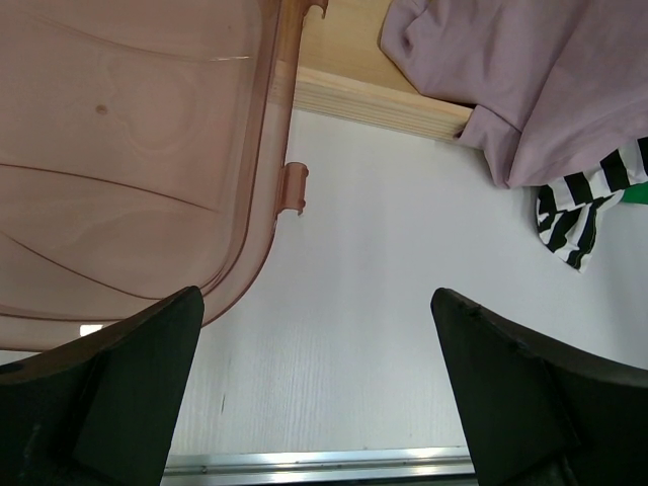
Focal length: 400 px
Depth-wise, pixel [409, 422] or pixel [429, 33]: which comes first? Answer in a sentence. That would be pixel [409, 422].
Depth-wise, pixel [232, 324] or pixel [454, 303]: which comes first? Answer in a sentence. That would be pixel [454, 303].
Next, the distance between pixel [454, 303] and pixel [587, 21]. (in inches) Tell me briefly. Around 15.7 inches, point to point.
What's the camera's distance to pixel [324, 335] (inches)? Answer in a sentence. It's roughly 15.1 inches from the lens.
